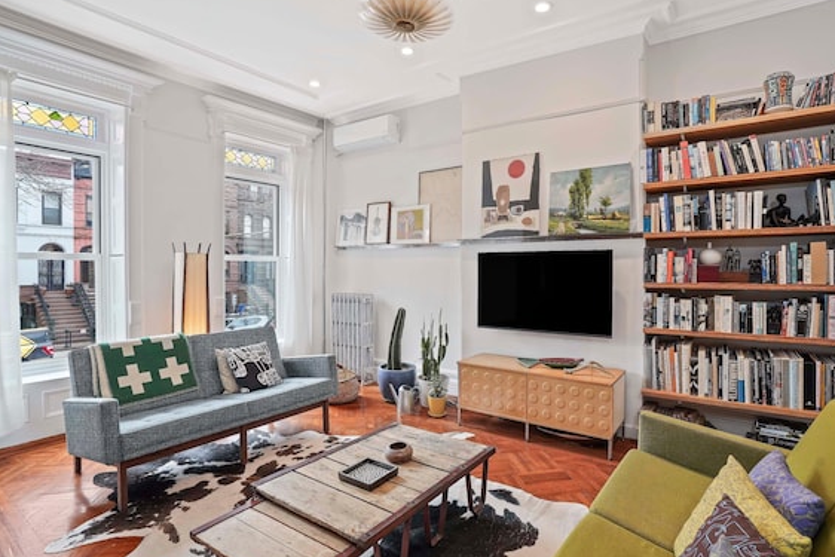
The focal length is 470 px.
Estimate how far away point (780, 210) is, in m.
2.93
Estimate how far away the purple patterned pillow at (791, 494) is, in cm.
130.7
